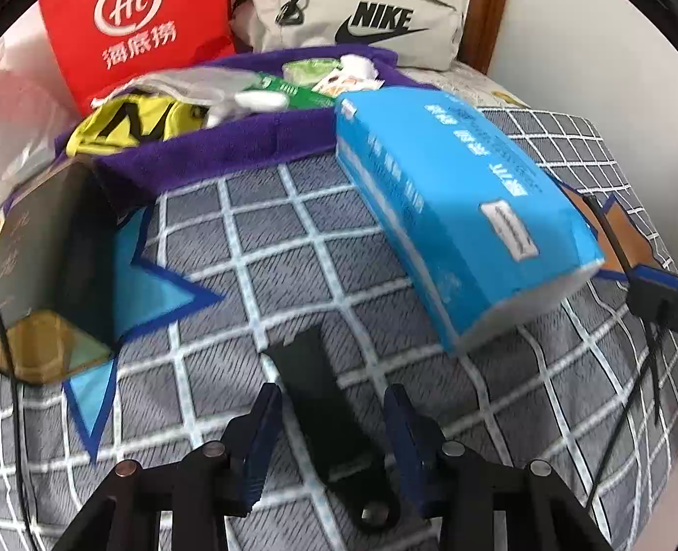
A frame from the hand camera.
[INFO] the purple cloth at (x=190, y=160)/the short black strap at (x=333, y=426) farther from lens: the purple cloth
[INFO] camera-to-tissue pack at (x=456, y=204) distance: 10.7 cm
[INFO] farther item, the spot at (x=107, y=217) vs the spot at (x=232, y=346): the spot at (x=107, y=217)
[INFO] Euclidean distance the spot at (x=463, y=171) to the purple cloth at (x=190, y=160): 16.2 cm
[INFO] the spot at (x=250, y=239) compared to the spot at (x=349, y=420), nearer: the spot at (x=349, y=420)
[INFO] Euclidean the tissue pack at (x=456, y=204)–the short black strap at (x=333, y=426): 10.0 cm
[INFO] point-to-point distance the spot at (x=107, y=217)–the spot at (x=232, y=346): 12.9 cm
